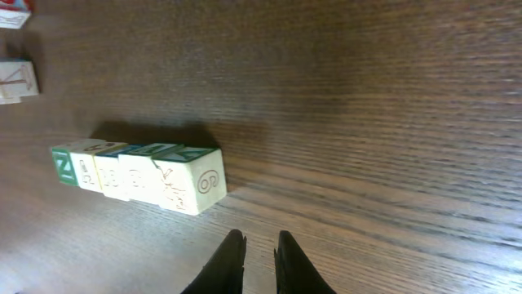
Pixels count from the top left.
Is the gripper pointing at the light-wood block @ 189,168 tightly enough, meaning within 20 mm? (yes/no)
no
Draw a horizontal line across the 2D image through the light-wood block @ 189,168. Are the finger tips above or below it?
The finger tips appear below the light-wood block @ 189,168 in the 2D image.
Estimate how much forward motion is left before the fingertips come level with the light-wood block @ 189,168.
4.8 cm more.
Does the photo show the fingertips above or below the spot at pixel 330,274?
In the photo, the fingertips are above the spot at pixel 330,274.
